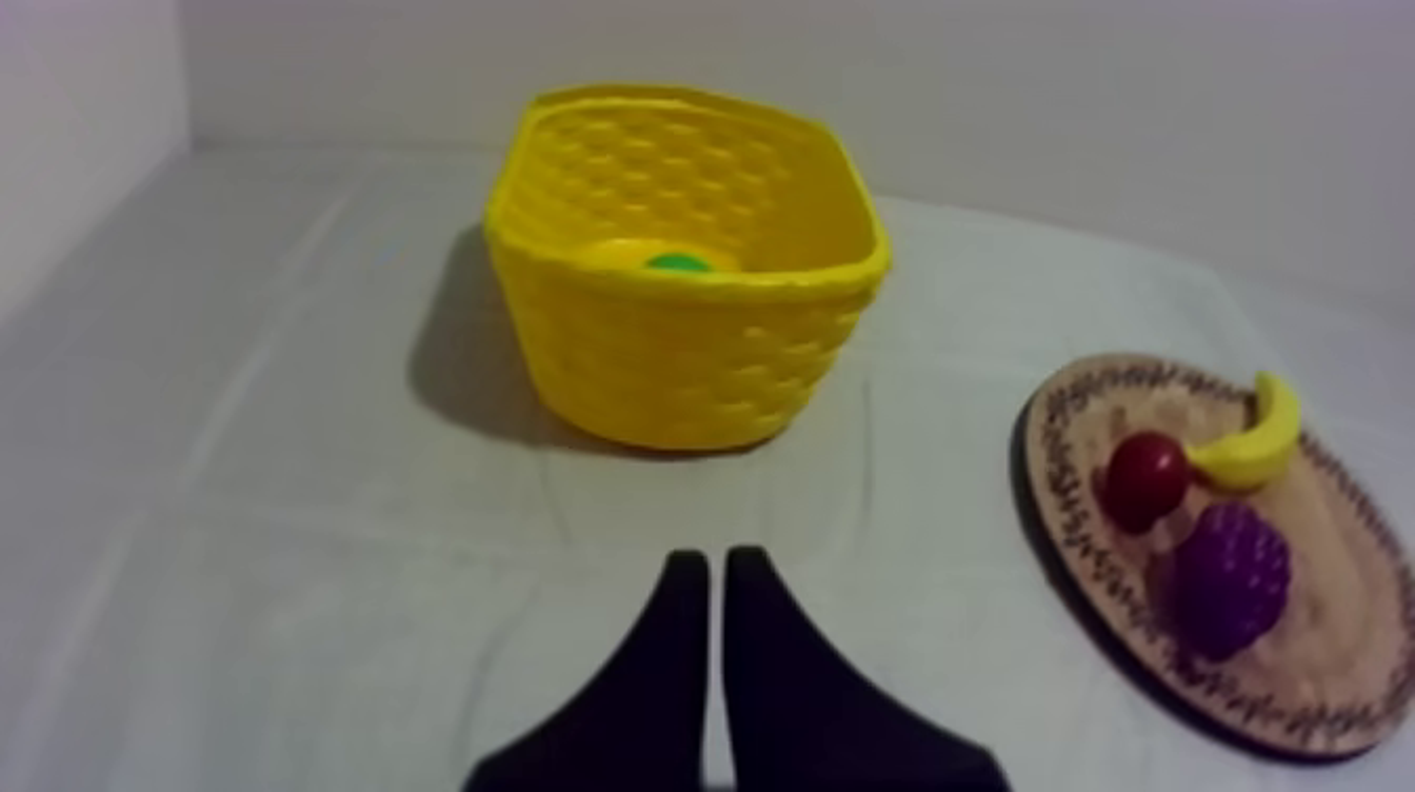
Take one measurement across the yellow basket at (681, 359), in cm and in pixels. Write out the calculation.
Real span ≈ 17.2 cm
Edges: (486, 226), (859, 312)
Span in the image = sqrt((859 - 486)^2 + (312 - 226)^2) = 383 px
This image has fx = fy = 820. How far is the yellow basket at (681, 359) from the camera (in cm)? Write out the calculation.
Depth = focal length * real span / span in the image = 820 * 17.2 / 383 = 36.8 cm
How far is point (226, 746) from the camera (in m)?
0.25
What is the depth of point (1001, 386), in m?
0.51
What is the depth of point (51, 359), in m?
0.39
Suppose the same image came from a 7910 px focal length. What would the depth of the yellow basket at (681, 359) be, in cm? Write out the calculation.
Depth = focal length * real span / span in the image = 7910 * 17.2 / 383 = 355.2 cm
